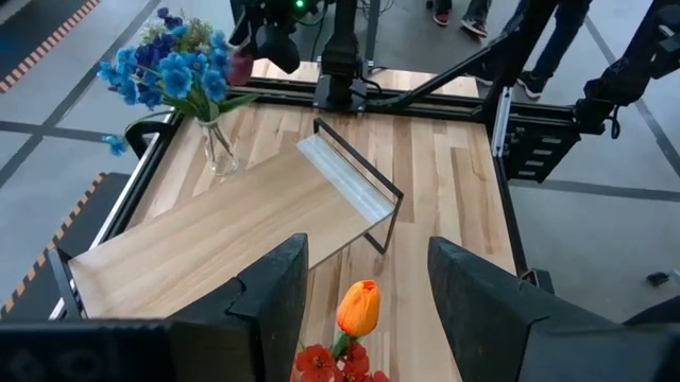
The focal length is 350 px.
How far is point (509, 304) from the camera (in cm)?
6.5
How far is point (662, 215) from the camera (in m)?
1.771
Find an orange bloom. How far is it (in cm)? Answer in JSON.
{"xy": [359, 306], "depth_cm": 26.6}
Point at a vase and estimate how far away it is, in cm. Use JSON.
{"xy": [225, 163], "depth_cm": 71.5}
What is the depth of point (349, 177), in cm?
54.0
